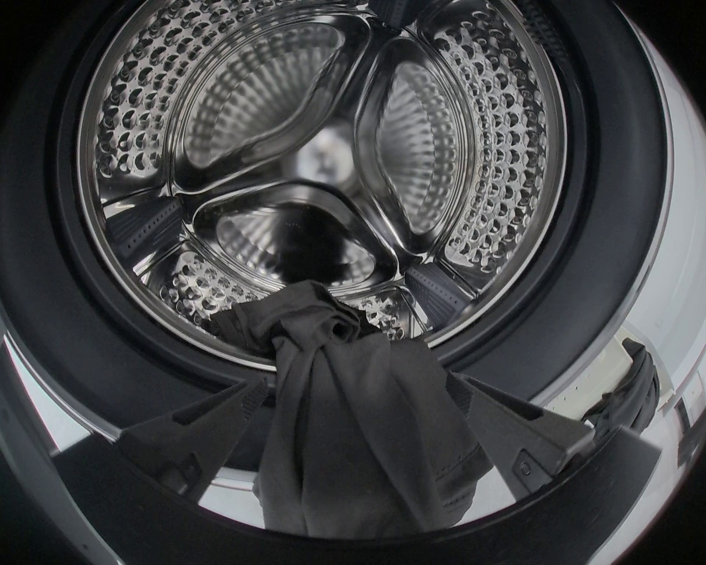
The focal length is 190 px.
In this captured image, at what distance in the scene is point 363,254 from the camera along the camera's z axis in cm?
34.9

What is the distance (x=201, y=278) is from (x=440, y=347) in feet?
1.065

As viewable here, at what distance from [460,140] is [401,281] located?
0.928 ft

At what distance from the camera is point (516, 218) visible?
8.19 inches

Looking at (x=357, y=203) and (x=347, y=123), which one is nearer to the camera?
(x=347, y=123)

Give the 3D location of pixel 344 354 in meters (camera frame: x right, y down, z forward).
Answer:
(-0.006, 0.055, 0.142)

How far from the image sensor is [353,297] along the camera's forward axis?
1.258 feet

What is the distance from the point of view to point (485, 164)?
241 millimetres

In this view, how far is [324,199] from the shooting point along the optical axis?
10.18 inches

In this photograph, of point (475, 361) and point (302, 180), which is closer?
point (475, 361)

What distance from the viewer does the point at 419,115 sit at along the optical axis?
0.753 ft

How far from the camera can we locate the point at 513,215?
21.1 cm

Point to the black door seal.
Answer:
[96, 353]

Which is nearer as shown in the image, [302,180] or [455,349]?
[455,349]

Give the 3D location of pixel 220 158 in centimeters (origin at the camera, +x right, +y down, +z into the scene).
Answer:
(-19.5, -18.3, 21.6)

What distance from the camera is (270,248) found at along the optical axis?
12.31 inches

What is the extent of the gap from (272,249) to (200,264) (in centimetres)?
12.3

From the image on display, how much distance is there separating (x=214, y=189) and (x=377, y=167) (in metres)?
0.248

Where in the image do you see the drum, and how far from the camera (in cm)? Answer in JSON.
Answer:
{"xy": [324, 148], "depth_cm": 21.5}
